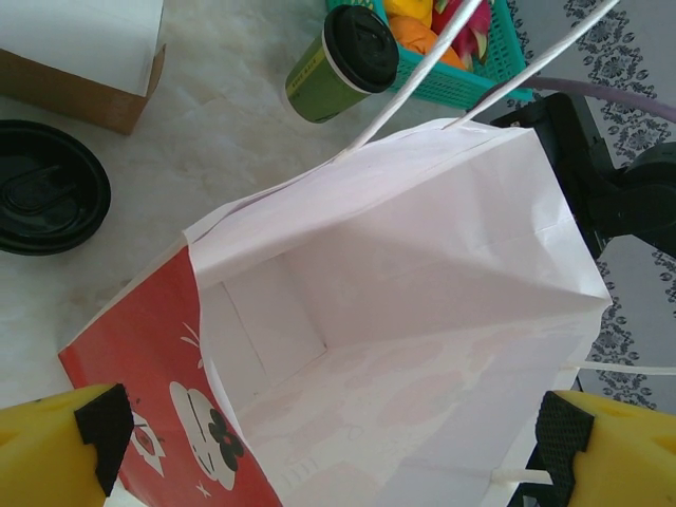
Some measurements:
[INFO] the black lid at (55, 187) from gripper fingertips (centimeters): 29
